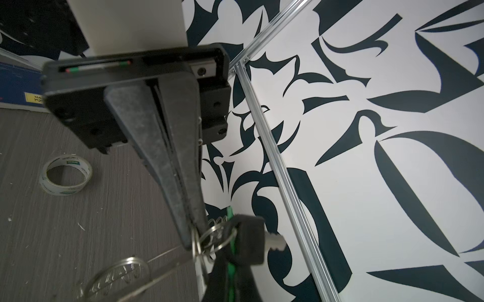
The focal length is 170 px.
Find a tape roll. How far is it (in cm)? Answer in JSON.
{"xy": [73, 160], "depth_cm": 44.3}
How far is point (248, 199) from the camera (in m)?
0.567
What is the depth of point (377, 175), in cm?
36.4
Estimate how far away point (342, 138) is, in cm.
42.0
